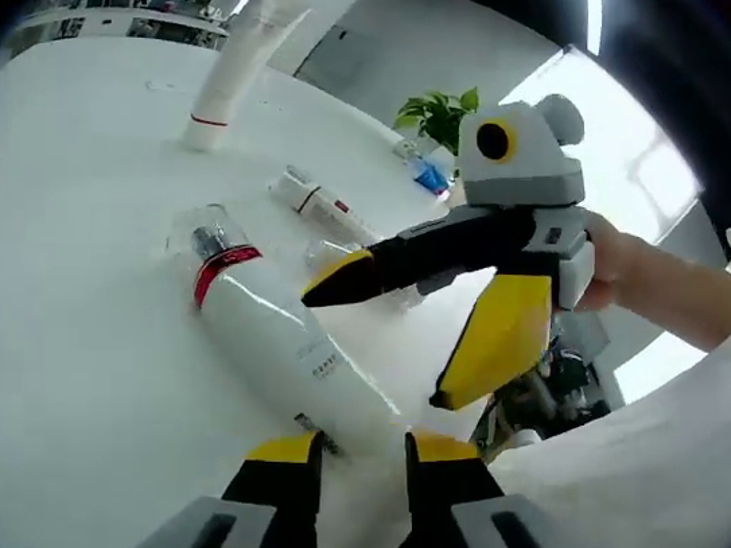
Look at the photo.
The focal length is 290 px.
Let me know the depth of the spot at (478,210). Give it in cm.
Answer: 17.2
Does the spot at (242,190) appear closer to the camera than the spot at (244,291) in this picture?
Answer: No.
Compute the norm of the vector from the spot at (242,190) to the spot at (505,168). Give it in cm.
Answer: 21.5
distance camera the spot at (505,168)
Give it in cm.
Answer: 14.3
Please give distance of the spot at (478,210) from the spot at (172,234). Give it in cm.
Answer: 19.9
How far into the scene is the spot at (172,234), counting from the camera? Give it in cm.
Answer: 15.5
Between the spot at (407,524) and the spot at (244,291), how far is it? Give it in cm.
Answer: 16.7
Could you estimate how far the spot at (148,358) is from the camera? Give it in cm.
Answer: 10.4
